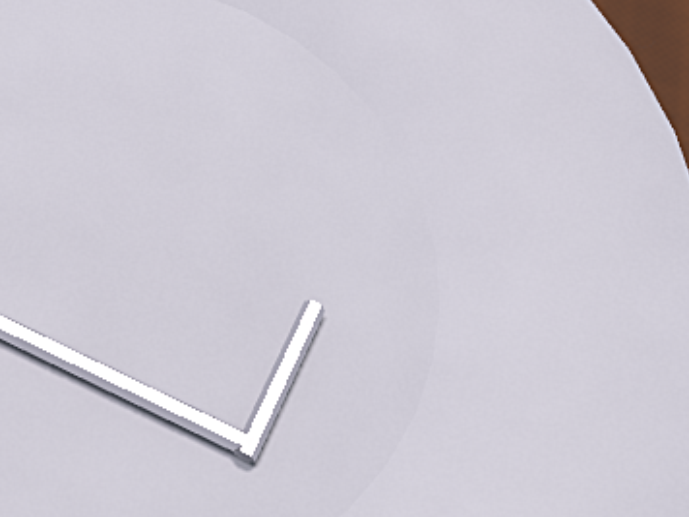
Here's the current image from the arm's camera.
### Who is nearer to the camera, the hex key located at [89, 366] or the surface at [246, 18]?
hex key located at [89, 366]

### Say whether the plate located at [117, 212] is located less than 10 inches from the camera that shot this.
Yes.

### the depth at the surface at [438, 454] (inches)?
8.3

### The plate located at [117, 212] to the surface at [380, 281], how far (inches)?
1.9

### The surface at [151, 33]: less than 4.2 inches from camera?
No.

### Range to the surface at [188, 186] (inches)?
8.9

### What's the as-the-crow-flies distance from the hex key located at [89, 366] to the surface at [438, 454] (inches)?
2.4

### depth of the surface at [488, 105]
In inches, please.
9.5

